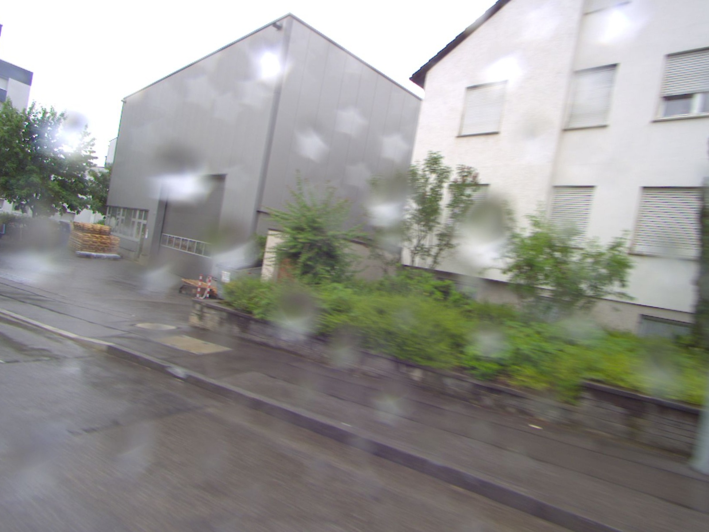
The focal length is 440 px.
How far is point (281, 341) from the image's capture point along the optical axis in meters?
7.29

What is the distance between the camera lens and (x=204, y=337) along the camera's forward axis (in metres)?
8.06

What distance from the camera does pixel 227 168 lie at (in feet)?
64.1

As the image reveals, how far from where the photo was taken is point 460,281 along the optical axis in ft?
40.6

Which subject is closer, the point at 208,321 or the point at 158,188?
the point at 208,321

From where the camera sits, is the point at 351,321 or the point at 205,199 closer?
the point at 351,321

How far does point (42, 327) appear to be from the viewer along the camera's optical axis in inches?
297

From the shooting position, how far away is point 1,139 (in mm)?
31695

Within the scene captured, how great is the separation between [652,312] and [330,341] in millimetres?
6876

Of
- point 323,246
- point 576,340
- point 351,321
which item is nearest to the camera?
point 576,340

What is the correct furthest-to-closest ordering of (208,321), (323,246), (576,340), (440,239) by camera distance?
1. (440,239)
2. (323,246)
3. (208,321)
4. (576,340)

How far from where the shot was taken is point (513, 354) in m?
5.69

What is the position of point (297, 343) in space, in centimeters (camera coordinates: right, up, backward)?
(-93, -122, -709)

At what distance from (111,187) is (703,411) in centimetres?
3709

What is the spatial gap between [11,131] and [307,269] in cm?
3406

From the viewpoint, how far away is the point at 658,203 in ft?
29.9

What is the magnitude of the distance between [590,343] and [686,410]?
131 cm

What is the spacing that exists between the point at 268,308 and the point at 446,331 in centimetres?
325

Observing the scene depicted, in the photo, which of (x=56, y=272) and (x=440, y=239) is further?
(x=56, y=272)

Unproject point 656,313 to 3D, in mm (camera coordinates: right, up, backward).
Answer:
(6187, -937, -8873)

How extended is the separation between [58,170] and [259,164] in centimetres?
2735

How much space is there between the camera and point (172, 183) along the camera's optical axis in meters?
25.3

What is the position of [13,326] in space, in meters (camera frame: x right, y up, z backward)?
(-5.73, -0.98, -7.39)
